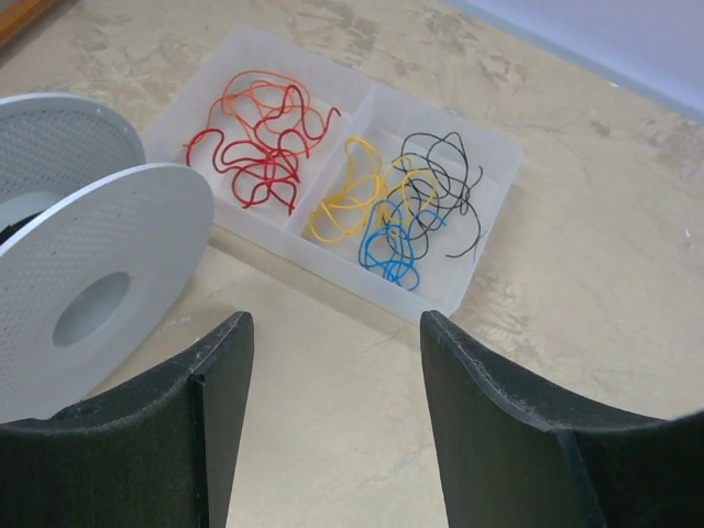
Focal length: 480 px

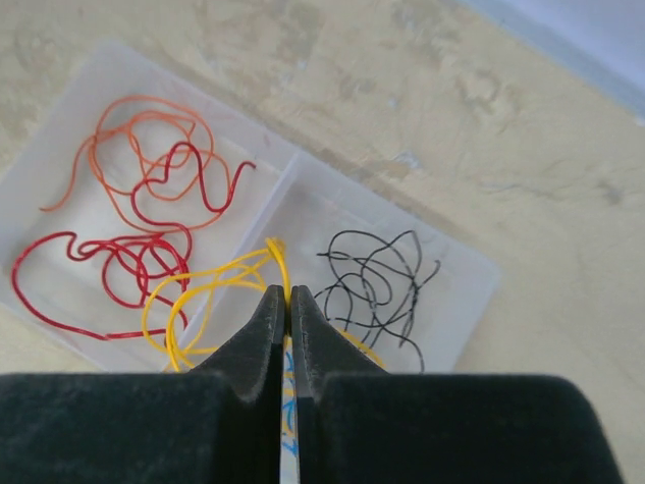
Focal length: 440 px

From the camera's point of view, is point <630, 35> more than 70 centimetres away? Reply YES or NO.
NO
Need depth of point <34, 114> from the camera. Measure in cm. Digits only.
31.3
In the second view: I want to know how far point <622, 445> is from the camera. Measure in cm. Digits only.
32.6
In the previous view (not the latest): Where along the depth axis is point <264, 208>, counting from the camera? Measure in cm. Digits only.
42.9
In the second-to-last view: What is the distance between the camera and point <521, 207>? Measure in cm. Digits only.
46.1
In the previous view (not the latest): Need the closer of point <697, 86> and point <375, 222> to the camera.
point <375, 222>
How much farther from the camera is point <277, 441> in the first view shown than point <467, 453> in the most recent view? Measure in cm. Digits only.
32.9
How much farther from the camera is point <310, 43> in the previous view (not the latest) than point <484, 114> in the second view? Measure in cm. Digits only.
16.2
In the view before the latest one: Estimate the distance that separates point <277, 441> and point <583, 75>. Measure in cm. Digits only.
49.8
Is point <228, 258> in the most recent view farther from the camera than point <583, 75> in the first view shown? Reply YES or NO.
NO
